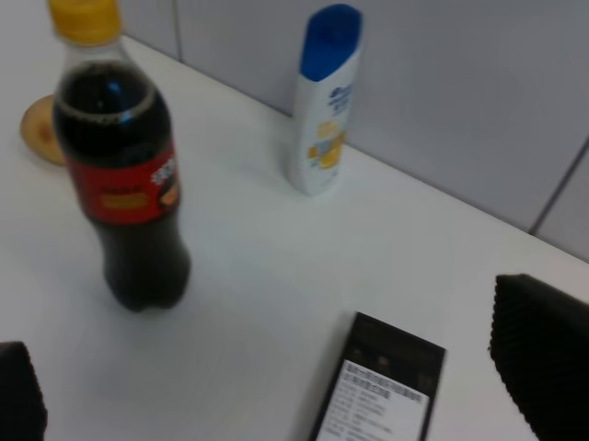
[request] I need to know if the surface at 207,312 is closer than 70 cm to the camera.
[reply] Yes.
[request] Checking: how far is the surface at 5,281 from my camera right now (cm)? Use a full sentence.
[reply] The distance between the lens and the surface at 5,281 is 45 cm.
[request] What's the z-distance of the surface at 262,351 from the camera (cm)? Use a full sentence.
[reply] The camera sees the surface at 262,351 at a depth of 44 cm.
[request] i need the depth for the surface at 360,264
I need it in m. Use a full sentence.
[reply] The surface at 360,264 sits 0.51 m from the camera.
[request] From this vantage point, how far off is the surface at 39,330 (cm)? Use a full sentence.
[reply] The range from the camera to the surface at 39,330 is 43 cm.
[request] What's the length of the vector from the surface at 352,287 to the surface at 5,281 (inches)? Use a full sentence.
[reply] Taking depth into account, the surface at 352,287 and the surface at 5,281 are 11 in apart.
